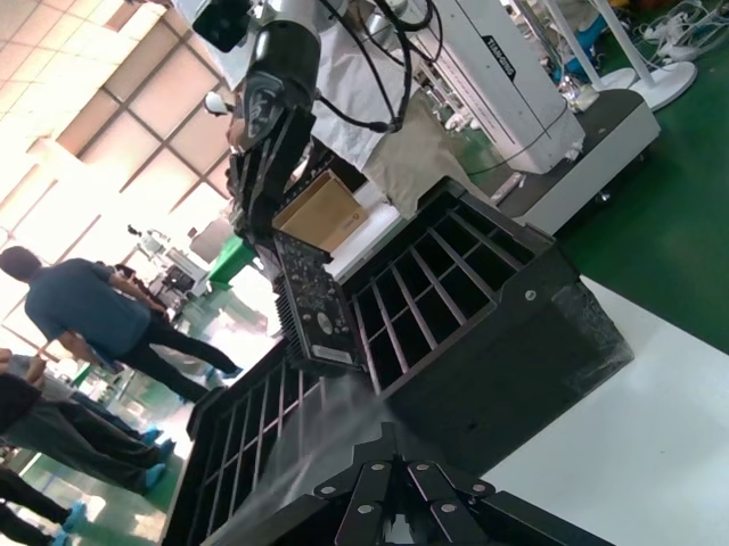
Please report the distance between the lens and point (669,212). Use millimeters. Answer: Approx. 1454 millimetres.
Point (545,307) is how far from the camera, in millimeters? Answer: Approx. 385 millimetres.
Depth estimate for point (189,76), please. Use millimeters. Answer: Approx. 6083 millimetres.
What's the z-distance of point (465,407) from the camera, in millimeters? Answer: Approx. 416 millimetres.
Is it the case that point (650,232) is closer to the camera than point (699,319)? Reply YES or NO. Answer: NO.
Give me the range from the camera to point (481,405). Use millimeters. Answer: Approx. 417 millimetres.
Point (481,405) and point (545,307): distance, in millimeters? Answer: Approx. 110 millimetres.
